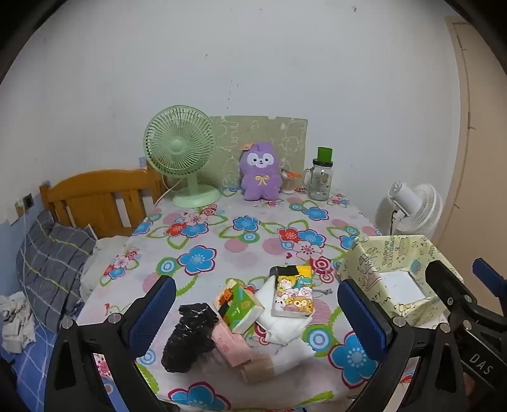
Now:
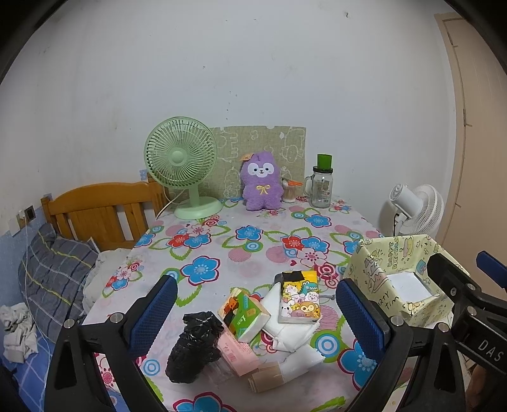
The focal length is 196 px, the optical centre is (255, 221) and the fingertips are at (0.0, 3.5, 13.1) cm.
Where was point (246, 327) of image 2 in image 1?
[240, 319]
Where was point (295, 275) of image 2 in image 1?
[289, 269]
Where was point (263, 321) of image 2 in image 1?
[257, 313]
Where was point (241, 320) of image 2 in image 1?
[235, 312]
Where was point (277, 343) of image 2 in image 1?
[269, 335]
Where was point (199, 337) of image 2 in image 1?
[194, 328]
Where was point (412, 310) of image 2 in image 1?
[402, 311]
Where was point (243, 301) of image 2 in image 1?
[238, 293]
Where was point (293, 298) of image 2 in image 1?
[287, 292]
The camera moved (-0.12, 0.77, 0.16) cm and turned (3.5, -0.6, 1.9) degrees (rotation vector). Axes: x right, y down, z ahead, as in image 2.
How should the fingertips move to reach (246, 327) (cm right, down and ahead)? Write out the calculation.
In image 1: (240, 319)
Lens distortion: too large to triangulate
Estimated depth ≈ 23.1 cm
Right of the camera ≈ -1.2 cm
Down from the camera ≈ 14.0 cm
From the fingertips = (right, down, depth) - fingertips = (-1.2, 14.0, 23.1) - (0.0, 3.5, 13.1) = (-1.2, 10.5, 10.0) cm
Between the fingers? no
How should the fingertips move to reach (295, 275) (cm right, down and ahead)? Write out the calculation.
In image 1: (289, 269)
Lens distortion: small
With the camera's turn undone = (289, 269) rotated by (-3.5, 0.6, -1.9) degrees = (294, 281)
Disparity in y = 281 - 275 = 6 px, too small to triangulate
Estimated depth ≈ 27.0 cm
Right of the camera ≈ 5.7 cm
Down from the camera ≈ 7.7 cm
From the fingertips = (right, down, depth) - fingertips = (5.7, 7.7, 27.0) - (0.0, 3.5, 13.1) = (5.7, 4.2, 13.9) cm
Between the fingers? no
